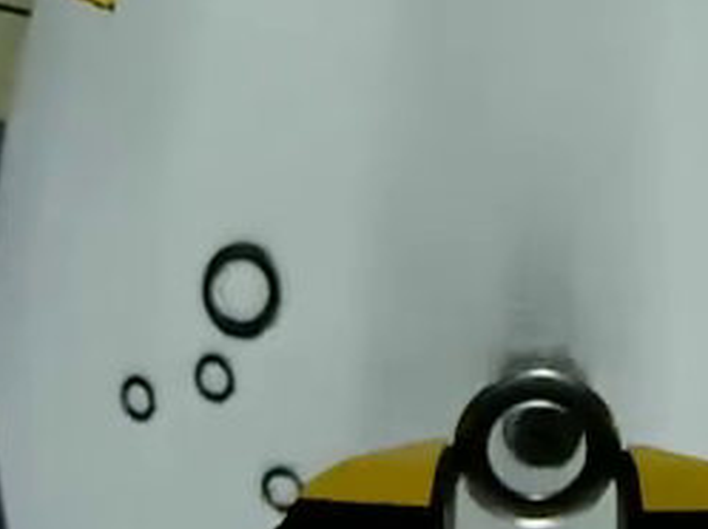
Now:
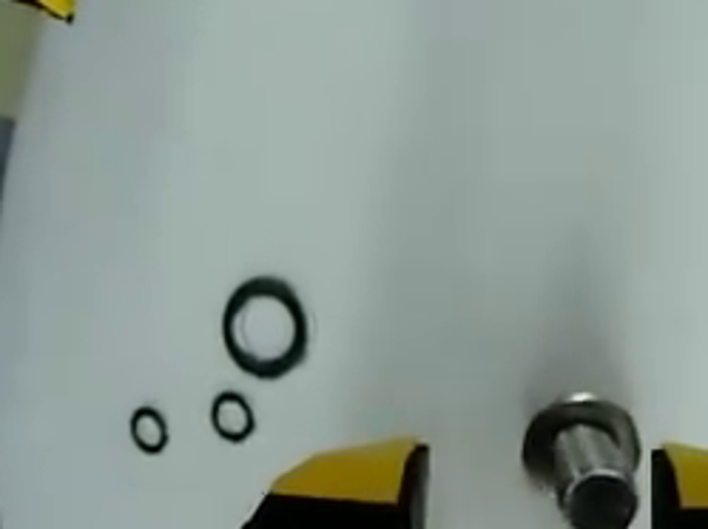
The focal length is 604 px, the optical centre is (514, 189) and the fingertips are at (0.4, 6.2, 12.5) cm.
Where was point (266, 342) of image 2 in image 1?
[243, 305]
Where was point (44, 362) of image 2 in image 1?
[40, 342]
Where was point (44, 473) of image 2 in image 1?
[44, 450]
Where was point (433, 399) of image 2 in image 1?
[409, 368]
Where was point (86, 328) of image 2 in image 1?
[78, 305]
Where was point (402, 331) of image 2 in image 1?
[373, 295]
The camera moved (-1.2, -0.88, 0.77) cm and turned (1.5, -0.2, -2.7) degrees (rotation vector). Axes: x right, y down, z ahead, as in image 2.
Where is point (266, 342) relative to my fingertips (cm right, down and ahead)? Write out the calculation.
Match in image 1: (243, 305)
Lens distortion: too large to triangulate
Depth: about 19.3 cm
Right of the camera: about -8.7 cm
Down from the camera: about 5.4 cm
Offset = (right, down, depth) - fingertips = (-8.7, 5.4, 19.3) - (0.4, 6.2, 12.5) = (-9.1, -0.8, 6.8) cm
Between the fingers? no
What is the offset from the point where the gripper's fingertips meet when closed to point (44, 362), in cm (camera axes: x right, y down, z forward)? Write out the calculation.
Match in image 1: (40, 342)
Lens distortion: too large to triangulate
Depth: about 19.3 cm
Right of the camera: about -20.2 cm
Down from the camera: about 7.5 cm
Offset = (right, down, depth) - fingertips = (-20.2, 7.5, 19.3) - (0.4, 6.2, 12.5) = (-20.6, 1.3, 6.8) cm
Between the fingers? no
